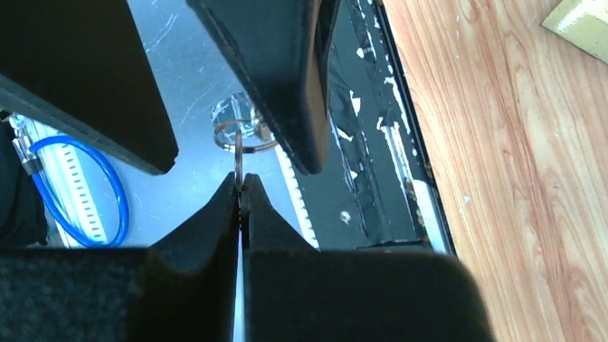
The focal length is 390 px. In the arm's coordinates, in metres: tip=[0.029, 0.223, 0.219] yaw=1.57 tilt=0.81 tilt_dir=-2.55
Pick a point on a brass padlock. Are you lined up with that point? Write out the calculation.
Brass padlock: at (600, 17)
Going straight down, the gripper lands at: (380, 107)
Error right in the picture ≈ 0.129 m
Error up in the picture ≈ 0.068 m
Picture right, in the arm's axes = (cos(yaw), sin(yaw)) = (cos(1.57), sin(1.57)) = (0.001, 1.000)
Picture up, in the arm's axes = (-sin(yaw), cos(yaw)) = (-1.000, 0.001)
Move = error right · picture right + error up · picture up = 0.129 · (0.001, 1.000) + 0.068 · (-1.000, 0.001) = (-0.068, 0.129) m
Goal = tip + move = (0.029, 0.223) + (-0.068, 0.129) = (-0.039, 0.352) m
Length of the move = √((-0.068)² + 0.129²) = 0.146 m
Lined up (within 0.02 m)? 0.146 ≥ 0.02, so no
